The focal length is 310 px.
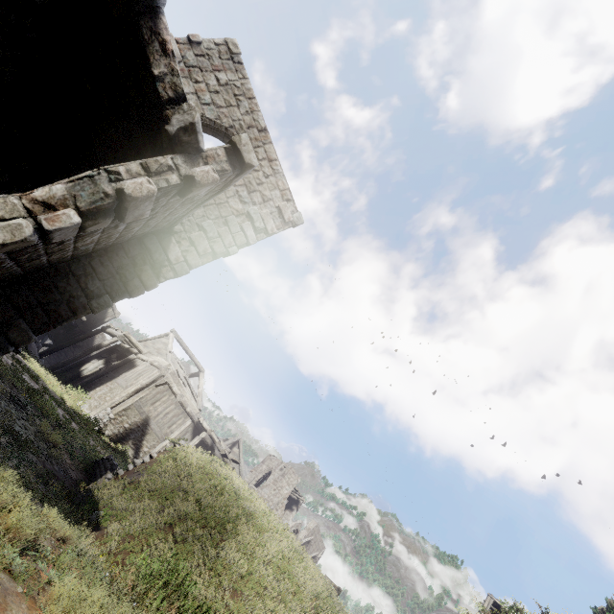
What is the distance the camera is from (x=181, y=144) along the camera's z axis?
406cm

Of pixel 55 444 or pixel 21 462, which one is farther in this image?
pixel 55 444

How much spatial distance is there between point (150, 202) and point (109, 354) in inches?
1118

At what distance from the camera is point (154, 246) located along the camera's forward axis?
27.0 feet

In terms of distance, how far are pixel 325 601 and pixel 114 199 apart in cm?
934

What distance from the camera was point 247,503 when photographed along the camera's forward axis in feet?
26.8

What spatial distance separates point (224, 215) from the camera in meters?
9.52

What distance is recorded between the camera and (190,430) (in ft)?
78.3

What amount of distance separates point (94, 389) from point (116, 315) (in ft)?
39.1

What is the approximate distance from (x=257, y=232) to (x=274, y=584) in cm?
903

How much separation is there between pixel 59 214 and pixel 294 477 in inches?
1552

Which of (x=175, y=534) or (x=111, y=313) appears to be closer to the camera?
(x=175, y=534)

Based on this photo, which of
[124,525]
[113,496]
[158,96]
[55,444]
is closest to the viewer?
[158,96]

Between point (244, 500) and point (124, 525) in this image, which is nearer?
point (124, 525)

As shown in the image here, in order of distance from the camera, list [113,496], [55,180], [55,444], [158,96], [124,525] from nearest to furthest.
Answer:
[158,96], [124,525], [55,180], [113,496], [55,444]

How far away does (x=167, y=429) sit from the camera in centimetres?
2250

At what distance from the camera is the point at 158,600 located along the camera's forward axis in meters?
4.29

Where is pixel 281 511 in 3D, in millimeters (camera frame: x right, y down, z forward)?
(-2914, 23477, 35188)

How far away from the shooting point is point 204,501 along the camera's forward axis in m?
7.54

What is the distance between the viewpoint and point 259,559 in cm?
638

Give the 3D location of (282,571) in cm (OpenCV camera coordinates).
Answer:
(-52, 563, 654)

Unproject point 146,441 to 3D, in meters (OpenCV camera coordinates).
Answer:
(-11.20, 9.40, 21.41)

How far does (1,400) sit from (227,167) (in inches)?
424
